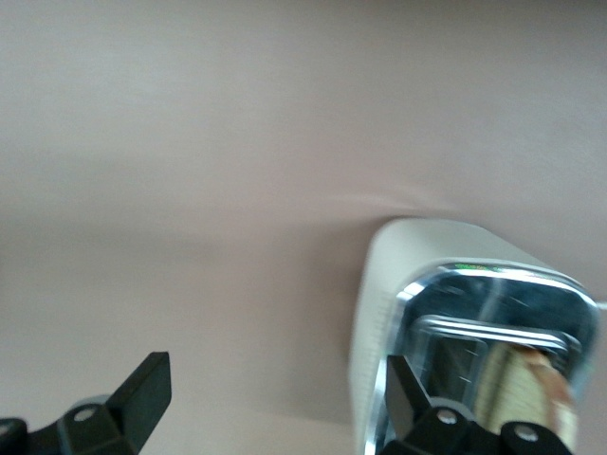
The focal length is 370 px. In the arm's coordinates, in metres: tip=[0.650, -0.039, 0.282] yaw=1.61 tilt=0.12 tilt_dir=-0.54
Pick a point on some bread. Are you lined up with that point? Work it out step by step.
Bread: pixel (530, 393)
Going straight down, the gripper lands at: (309, 228)
Gap right in the picture: about 0.161 m
Gap up in the picture: about -0.074 m
Picture right, in the arm's axes = (cos(yaw), sin(yaw)) = (cos(1.61), sin(1.61)) = (-0.039, 0.999)
Picture up, in the arm's axes = (-sin(yaw), cos(yaw)) = (-0.999, -0.039)
Move = gap right * picture right + gap up * picture up = 0.161 * (-0.039, 0.999) + (-0.074) * (-0.999, -0.039) = (0.068, 0.164) m
Goal = tip + move = (0.650, -0.039) + (0.068, 0.164) = (0.718, 0.125) m
Length of the move = sqrt(0.068^2 + 0.164^2) = 0.178 m
Lined up (within 0.02 m)? 0.178 >= 0.02, so no
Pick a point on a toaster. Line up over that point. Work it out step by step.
Toaster: pixel (389, 285)
Going straight down, the gripper lands at: (309, 228)
Gap right in the picture: about 0.071 m
Gap up in the picture: about -0.017 m
Picture right, in the arm's axes = (cos(yaw), sin(yaw)) = (cos(1.61), sin(1.61)) = (-0.039, 0.999)
Picture up, in the arm's axes = (-sin(yaw), cos(yaw)) = (-0.999, -0.039)
Move = gap right * picture right + gap up * picture up = 0.071 * (-0.039, 0.999) + (-0.017) * (-0.999, -0.039) = (0.014, 0.072) m
Goal = tip + move = (0.650, -0.039) + (0.014, 0.072) = (0.664, 0.033) m
Length of the move = sqrt(0.014^2 + 0.072^2) = 0.073 m
Lined up already (within 0.02 m)? 0.073 >= 0.02, so no
